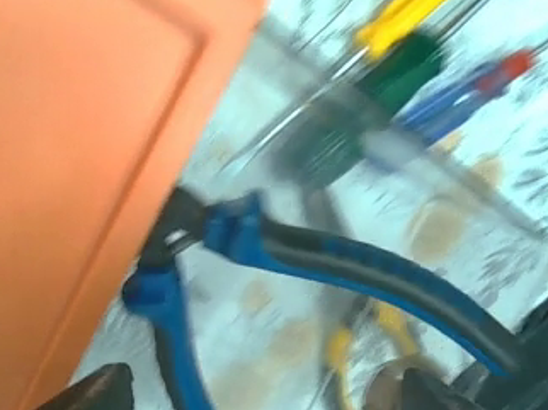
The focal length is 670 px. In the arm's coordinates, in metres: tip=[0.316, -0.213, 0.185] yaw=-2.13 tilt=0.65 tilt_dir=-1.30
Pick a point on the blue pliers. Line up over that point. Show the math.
Blue pliers: pixel (234, 230)
Where the gripper would land: (166, 279)
Offset right in the image ≈ 0.014 m
Offset up in the image ≈ 0.018 m
Image right, in the arm's axes = (cos(yaw), sin(yaw)) = (cos(-2.13), sin(-2.13)) = (-0.531, -0.848)
Image up, in the arm's axes = (-sin(yaw), cos(yaw)) = (0.848, -0.531)
Move = offset right * image right + offset up * image up = 0.014 * (-0.531, -0.848) + 0.018 * (0.848, -0.531) = (0.008, -0.021) m
Target = tip + move = (0.316, -0.213) + (0.008, -0.021) = (0.324, -0.234) m
Length of the move = sqrt(0.008^2 + (-0.021)^2) = 0.022 m
Already lined up (within 0.02 m)? 0.022 >= 0.02, so no
